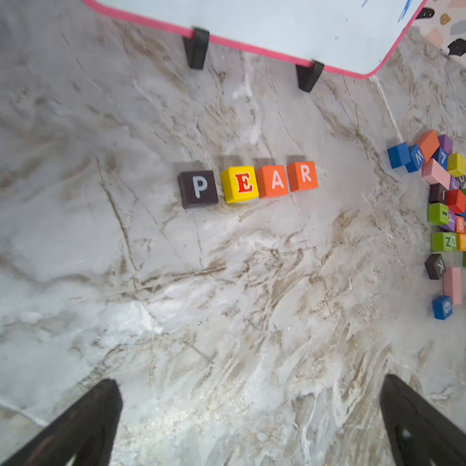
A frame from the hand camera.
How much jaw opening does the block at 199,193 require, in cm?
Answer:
3.1 centimeters or so.
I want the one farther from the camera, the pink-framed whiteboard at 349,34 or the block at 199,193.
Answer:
The farther one is the pink-framed whiteboard.
